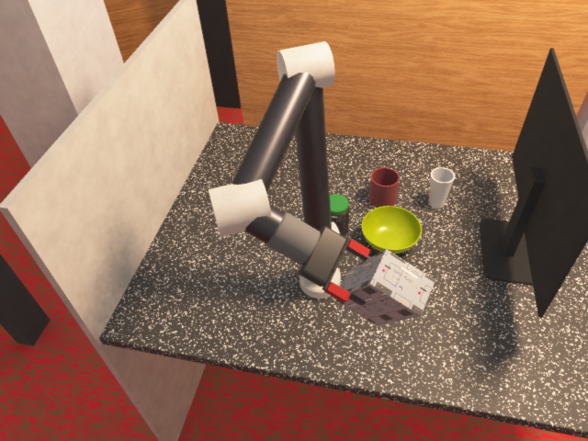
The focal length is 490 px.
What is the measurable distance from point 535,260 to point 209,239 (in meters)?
0.866

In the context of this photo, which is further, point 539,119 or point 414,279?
point 539,119

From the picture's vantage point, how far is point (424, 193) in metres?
1.534

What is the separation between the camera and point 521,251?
134.8 centimetres

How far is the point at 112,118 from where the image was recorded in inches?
45.96

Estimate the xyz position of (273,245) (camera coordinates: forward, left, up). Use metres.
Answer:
(0.826, 0.035, -0.042)

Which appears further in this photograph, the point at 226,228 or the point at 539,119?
the point at 539,119

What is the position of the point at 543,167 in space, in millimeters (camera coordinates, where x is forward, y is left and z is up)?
(1172, -593, 126)

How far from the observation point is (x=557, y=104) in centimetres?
112.4

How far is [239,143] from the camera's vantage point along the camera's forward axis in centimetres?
174.8

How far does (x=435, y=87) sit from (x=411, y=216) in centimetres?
72.1

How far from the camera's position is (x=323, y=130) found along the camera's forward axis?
99.8cm

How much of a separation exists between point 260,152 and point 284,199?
0.707m

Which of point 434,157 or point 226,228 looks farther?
point 434,157

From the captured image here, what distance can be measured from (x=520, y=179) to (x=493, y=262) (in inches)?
9.49

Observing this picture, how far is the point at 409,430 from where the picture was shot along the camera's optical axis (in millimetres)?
1853

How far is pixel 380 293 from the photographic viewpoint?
785 millimetres
